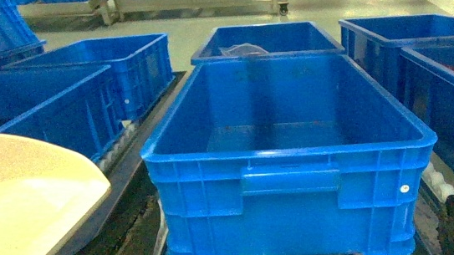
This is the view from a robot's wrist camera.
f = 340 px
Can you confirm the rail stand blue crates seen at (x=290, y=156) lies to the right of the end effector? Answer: Yes.
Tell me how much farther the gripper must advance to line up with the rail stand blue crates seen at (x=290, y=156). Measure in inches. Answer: About 8.0 in.
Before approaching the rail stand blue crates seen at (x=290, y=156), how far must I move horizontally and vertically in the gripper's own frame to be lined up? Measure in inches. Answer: 0.8 in right, then 5.2 in down.
